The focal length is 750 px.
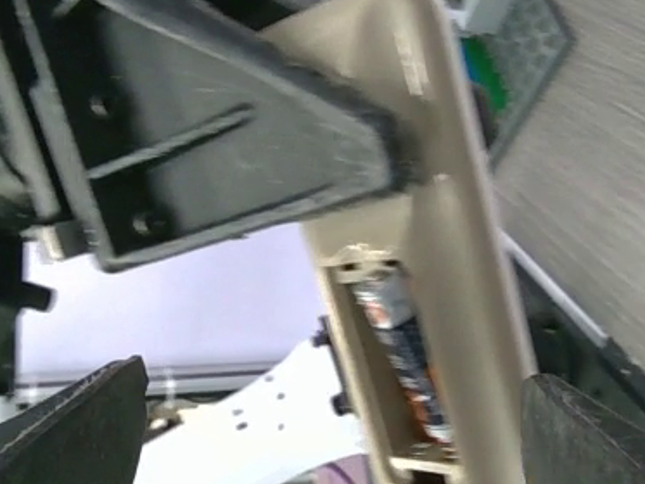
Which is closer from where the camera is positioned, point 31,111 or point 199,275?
point 31,111

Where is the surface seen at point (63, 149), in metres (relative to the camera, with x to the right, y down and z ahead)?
(-0.061, -0.022, 0.180)

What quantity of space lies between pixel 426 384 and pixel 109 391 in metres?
0.07

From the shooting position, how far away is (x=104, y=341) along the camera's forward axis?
0.74 metres

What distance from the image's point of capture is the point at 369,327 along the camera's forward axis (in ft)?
0.57

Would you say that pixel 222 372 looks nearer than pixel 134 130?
No

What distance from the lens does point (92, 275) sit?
2.280 ft

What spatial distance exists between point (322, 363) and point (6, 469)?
1.121 ft

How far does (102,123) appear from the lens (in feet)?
0.59

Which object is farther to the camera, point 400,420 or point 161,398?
point 161,398

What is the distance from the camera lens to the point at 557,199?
48.1 cm

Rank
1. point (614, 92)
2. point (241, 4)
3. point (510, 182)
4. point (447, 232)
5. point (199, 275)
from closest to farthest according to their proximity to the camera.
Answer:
1. point (447, 232)
2. point (241, 4)
3. point (614, 92)
4. point (510, 182)
5. point (199, 275)

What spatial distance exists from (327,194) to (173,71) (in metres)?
0.05

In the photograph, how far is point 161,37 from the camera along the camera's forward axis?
0.17 m

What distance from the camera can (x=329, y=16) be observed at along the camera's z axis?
15.3cm

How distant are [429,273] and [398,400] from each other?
0.04m

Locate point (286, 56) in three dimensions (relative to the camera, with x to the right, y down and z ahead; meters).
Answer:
(-0.007, -0.037, 0.154)

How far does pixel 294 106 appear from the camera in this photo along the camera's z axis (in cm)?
15.0

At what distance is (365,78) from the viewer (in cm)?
15.1

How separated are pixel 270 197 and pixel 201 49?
3.3cm

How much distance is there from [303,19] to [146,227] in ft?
0.20

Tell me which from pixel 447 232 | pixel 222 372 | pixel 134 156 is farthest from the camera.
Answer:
pixel 222 372

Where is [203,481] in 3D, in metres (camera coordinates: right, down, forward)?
(-0.069, 0.139, 0.427)
